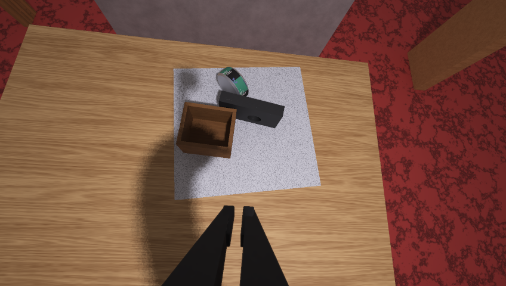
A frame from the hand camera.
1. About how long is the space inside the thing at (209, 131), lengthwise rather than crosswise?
around 98 millimeters
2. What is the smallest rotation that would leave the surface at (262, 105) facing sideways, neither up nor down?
around 90°
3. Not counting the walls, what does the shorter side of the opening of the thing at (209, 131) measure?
around 80 millimeters
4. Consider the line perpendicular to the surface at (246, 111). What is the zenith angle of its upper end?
around 90°
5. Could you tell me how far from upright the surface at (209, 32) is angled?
around 0°
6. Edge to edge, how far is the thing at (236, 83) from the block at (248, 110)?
around 7 millimeters
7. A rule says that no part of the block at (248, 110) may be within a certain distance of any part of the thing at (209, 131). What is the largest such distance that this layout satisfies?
around 10 millimeters
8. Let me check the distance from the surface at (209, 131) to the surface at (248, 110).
around 115 millimeters
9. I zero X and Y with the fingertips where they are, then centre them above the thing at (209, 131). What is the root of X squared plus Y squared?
around 171 millimeters
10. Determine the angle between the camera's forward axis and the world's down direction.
around 17°
